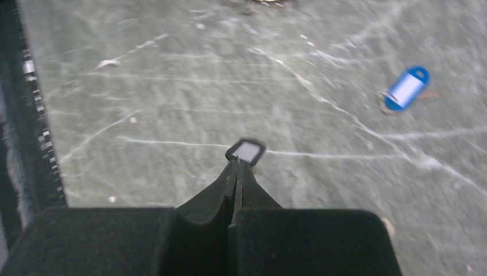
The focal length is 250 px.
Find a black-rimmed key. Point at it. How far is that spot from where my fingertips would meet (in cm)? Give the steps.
Where the fingertips would meet: at (238, 168), depth ≈ 14.9 cm
Black-rimmed key: at (246, 150), depth ≈ 27.9 cm
Ahead = object depth − fingertip depth = 27.9 − 14.9 = 13.0 cm
Right of the fingertips ≈ 0.4 cm
Down from the fingertips ≈ -0.3 cm
Distance = √(ahead² + right² + down²) = √(13.0² + 0.4² + (-0.3)²) = 13.0 cm
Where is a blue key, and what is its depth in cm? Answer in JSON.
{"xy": [406, 87], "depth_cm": 23.8}
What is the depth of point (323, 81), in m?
0.26
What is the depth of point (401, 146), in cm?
24.3
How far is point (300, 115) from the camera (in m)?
0.27
